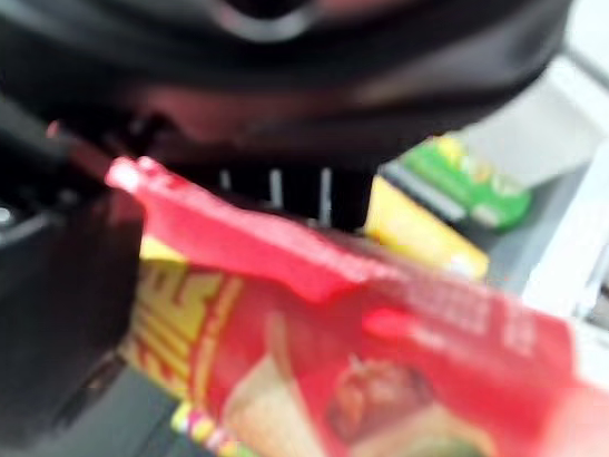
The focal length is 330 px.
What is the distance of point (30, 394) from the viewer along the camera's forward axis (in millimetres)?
61

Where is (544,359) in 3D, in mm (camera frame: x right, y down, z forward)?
(46, 25, 66)

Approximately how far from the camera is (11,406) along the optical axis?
0.197ft

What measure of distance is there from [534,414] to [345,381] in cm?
3.4

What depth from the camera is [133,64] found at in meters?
0.046

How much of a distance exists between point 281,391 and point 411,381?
1.07 inches

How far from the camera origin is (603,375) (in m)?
0.064

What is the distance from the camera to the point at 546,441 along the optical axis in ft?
0.195

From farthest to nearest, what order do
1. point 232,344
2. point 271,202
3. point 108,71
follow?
point 271,202, point 232,344, point 108,71

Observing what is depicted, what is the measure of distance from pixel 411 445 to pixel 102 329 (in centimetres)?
6.8

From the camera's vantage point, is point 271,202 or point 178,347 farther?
point 271,202

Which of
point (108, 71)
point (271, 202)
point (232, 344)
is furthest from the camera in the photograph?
point (271, 202)

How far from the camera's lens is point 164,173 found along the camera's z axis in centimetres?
9.7

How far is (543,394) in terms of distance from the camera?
0.062 metres

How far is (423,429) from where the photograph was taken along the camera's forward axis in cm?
6.4

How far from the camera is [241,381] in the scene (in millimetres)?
74

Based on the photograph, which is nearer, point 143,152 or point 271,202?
point 143,152

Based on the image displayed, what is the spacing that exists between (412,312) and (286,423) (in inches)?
1.42

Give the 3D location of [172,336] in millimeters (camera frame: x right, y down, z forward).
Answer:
(-32, 26, 78)

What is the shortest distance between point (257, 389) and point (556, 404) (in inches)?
2.25

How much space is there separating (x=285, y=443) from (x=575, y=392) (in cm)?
5.7

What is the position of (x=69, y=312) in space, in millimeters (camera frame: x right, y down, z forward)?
(-44, 16, 61)
